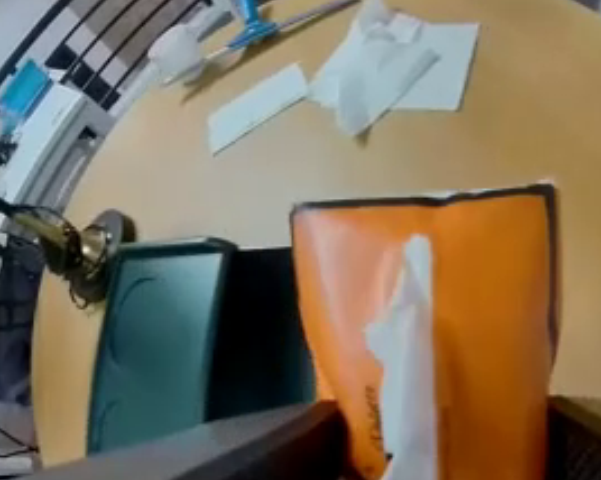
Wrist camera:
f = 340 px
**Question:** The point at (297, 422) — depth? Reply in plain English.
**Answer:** Seen from the camera, the point at (297, 422) lies at a depth of 2.7 inches.

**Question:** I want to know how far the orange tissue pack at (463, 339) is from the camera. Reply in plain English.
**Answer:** The depth of the orange tissue pack at (463, 339) is 2.3 inches.

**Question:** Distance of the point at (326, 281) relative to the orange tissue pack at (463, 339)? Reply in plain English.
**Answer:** The real-world distance between the orange tissue pack at (463, 339) and the point at (326, 281) is approximately 1.3 inches.

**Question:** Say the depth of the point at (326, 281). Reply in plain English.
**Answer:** The point at (326, 281) has a depth from the camera of 3.0 inches.

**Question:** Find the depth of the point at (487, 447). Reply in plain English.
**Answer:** The range from the camera to the point at (487, 447) is 2.2 inches.

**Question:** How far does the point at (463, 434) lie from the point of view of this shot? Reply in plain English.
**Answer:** The z-distance from the camera to the point at (463, 434) is 2.3 inches.

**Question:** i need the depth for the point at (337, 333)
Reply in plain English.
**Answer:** From where the picture was taken, the point at (337, 333) is about 2.9 inches away.

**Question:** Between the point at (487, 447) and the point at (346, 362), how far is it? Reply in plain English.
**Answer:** Between the point at (346, 362) and the point at (487, 447), the distance is 1.4 inches.

